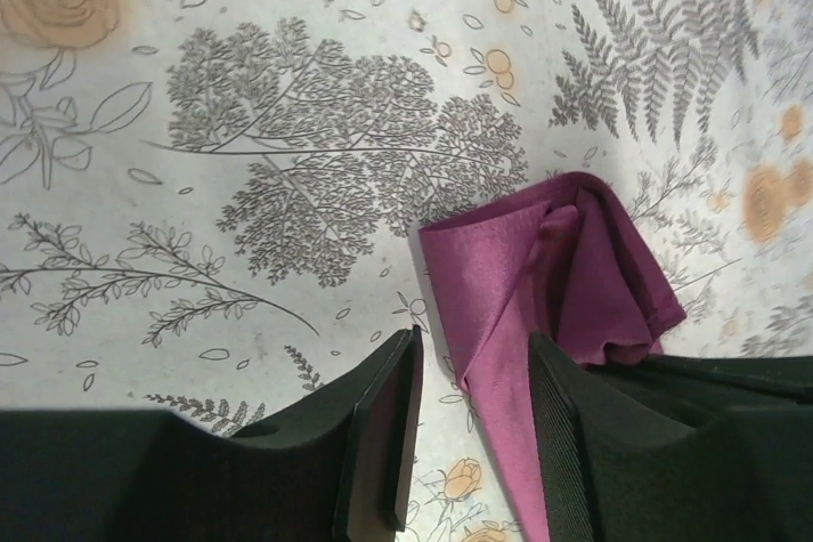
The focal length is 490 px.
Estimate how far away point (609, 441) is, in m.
0.063
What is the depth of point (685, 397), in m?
0.159
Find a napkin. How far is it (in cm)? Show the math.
Location: (542, 265)
Endpoints: (468, 392), (676, 299)
Apparent size = √((676 - 468)² + (392 - 299)²) = 228 px
Actual size ≈ 9.0 cm
Distance from the camera = focal length · actual size / apparent size = 490 · 9.0 / 228 = 19.3 cm
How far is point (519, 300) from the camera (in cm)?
19.9
